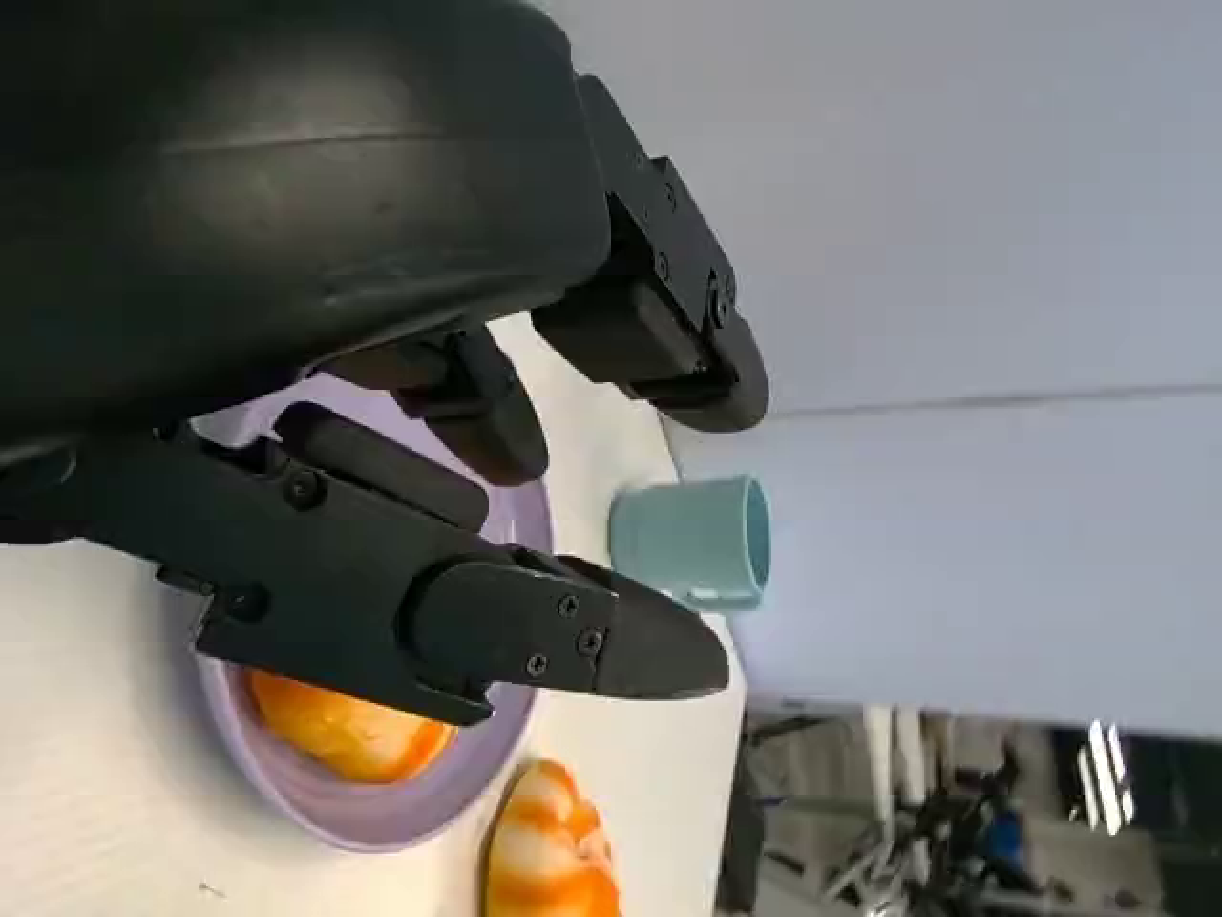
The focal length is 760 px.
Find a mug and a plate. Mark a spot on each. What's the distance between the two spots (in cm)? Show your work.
Mug: pixel (697, 541), depth ≈ 46.5 cm
Plate: pixel (392, 812), depth ≈ 27.1 cm
Gap across the image ≈ 15.2 cm
Depth gap = 46.5 - 27.1 = 19.4 cm
Straight-line distance = √(gap across the image² + depth gap²) = √(15.2² + 19.4²) = 24.6 cm
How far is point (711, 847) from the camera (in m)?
0.628
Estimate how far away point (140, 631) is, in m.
0.207
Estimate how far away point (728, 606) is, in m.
0.510
